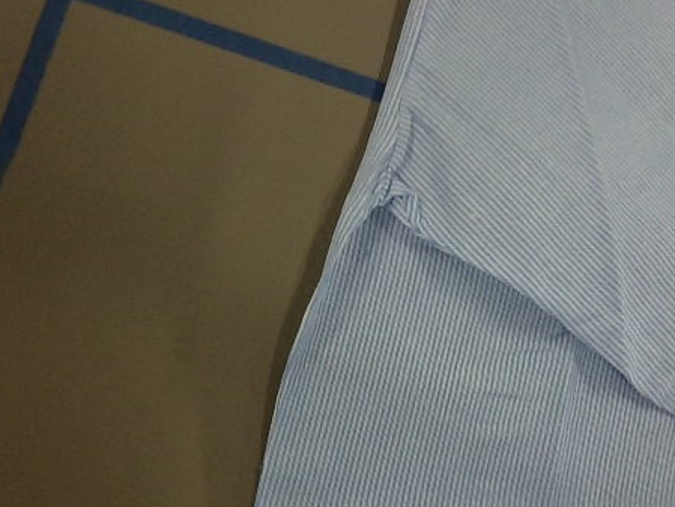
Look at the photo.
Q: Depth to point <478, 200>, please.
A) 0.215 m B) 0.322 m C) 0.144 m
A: B)
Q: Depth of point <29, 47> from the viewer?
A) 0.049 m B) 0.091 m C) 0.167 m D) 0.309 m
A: D)
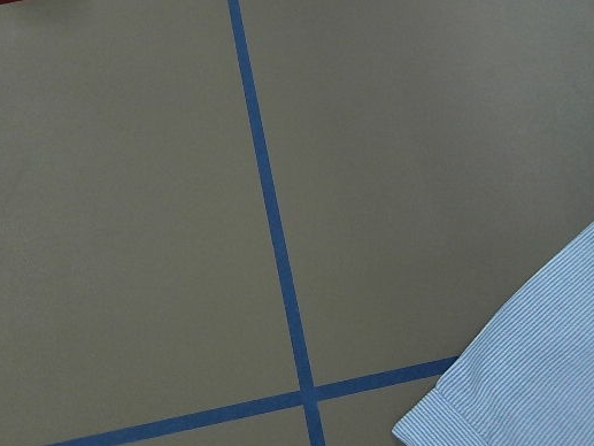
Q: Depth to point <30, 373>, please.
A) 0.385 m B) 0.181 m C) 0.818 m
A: A)
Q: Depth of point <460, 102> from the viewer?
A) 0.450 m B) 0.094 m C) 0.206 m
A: A)
